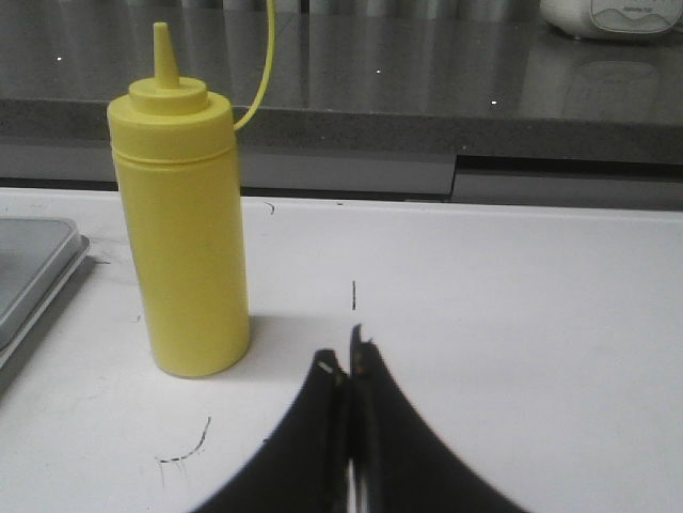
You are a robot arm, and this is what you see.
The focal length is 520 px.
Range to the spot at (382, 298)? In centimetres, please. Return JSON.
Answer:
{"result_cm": 40.6}
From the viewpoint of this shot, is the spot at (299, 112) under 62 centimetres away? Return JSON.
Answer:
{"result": true}
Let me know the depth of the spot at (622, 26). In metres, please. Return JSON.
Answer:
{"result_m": 0.818}
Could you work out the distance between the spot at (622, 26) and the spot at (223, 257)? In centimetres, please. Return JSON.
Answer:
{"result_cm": 80.2}
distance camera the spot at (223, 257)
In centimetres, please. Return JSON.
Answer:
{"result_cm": 29.7}
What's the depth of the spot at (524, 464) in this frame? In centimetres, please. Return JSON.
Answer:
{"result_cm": 28.4}
